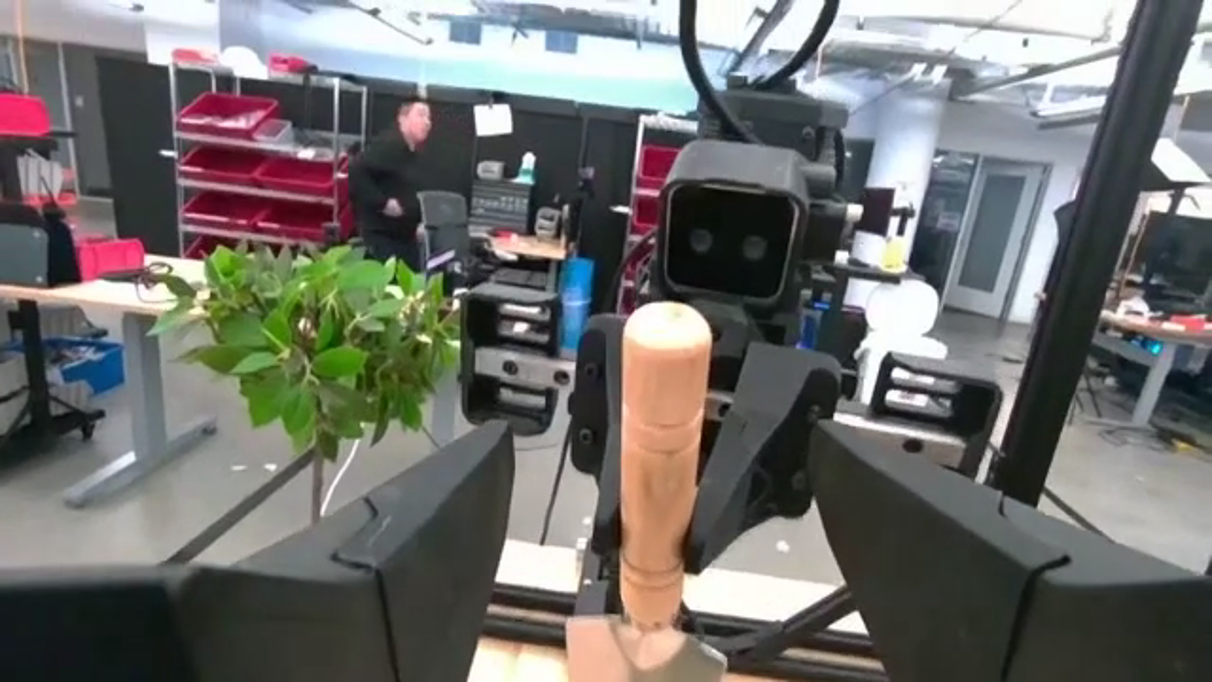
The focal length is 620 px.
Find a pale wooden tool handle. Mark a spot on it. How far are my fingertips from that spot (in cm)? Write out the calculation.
Where the fingertips would meet: pixel (667, 453), depth ≈ 11.0 cm
Pale wooden tool handle: pixel (667, 332), depth ≈ 11.2 cm
Ahead = object depth - fingertip depth = 11.2 - 11.0 = 0.2 cm
Right of the fingertips ≈ 0.0 cm
Down from the fingertips ≈ -2.2 cm
Straight-line distance = sqrt(ahead^2 + right^2 + down^2) = sqrt(0.2^2 + 0.0^2 + (-2.2)^2) = 2.2 cm
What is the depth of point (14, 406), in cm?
230.3
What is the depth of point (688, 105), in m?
4.963
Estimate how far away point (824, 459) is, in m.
0.100
